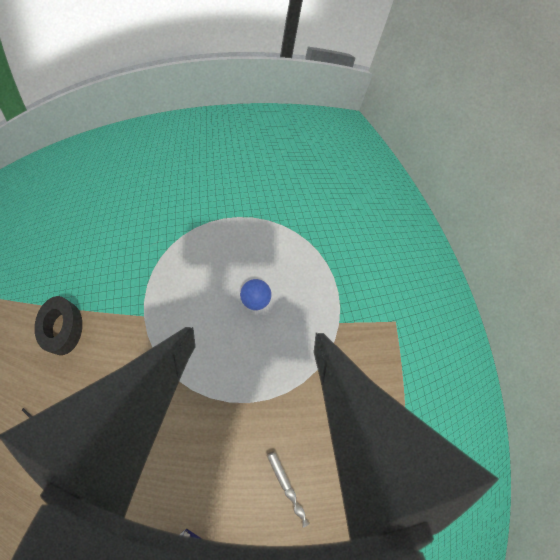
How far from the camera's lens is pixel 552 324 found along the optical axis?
0.161 m

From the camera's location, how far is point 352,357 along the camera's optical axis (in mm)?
234

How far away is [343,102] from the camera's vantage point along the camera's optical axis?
0.449 m

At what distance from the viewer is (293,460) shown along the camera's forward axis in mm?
185

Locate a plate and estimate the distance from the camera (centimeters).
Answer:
[232,331], 22.6 centimeters

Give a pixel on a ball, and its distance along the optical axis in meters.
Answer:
[255, 294], 0.215 meters

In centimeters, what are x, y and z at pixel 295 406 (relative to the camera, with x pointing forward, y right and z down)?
(20.8, 1.4, 11.4)

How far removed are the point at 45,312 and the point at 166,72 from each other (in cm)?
43.0

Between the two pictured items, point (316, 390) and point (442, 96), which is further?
point (442, 96)

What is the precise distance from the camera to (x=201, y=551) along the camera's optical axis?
0.085 ft

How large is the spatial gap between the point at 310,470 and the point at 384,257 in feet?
0.821

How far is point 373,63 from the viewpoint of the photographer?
0.365m

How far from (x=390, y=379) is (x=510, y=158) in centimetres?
30.0

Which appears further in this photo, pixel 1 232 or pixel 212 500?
pixel 1 232

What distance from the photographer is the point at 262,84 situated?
386mm

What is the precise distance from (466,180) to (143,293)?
0.432 meters

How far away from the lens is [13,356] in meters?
0.170

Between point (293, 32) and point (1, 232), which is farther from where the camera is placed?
point (293, 32)

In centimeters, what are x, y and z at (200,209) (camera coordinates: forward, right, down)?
(28.7, -9.6, -8.5)
